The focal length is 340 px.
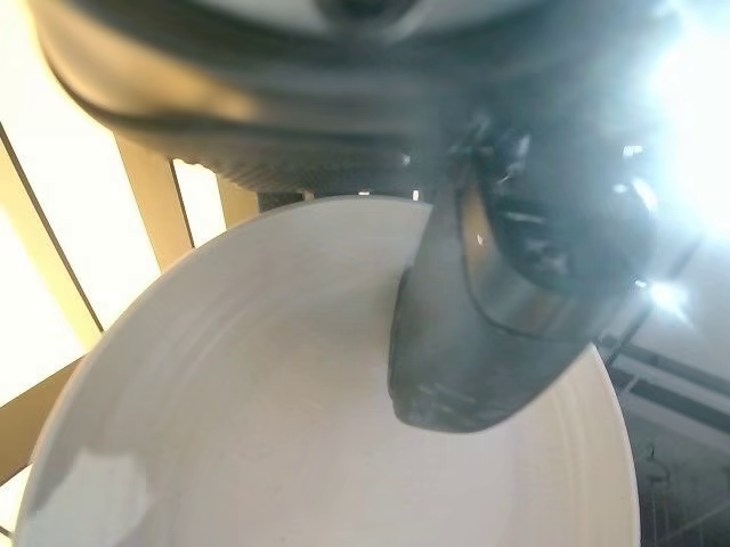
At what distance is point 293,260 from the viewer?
8.6cm

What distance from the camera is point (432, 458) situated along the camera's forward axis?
124 mm

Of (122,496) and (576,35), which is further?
(122,496)

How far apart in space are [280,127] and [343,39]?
0.067ft

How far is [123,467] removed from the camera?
8.0 cm

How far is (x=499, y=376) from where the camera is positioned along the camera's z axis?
73 mm

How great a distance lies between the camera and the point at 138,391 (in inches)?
3.12

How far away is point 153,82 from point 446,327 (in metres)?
0.083

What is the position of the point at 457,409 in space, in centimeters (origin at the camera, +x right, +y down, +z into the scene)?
(2.4, 3.9, 10.9)

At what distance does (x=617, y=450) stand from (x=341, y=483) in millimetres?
98

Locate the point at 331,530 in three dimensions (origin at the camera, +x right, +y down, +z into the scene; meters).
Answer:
(-0.015, 0.074, 0.106)

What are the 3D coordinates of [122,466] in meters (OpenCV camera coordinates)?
(-0.059, 0.041, 0.079)

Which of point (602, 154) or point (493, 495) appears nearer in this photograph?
point (602, 154)

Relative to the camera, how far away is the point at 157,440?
0.086 metres

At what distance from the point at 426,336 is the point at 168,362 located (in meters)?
0.061

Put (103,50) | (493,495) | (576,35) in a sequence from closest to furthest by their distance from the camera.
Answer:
(576,35) → (103,50) → (493,495)

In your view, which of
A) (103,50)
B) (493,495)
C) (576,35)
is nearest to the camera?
(576,35)

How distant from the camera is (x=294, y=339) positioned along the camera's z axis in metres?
0.105

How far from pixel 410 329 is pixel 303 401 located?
0.056m

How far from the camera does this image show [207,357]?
0.297 feet

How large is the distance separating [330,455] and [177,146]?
0.319ft

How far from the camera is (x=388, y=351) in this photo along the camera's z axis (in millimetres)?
101

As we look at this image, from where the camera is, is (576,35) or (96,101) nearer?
(576,35)
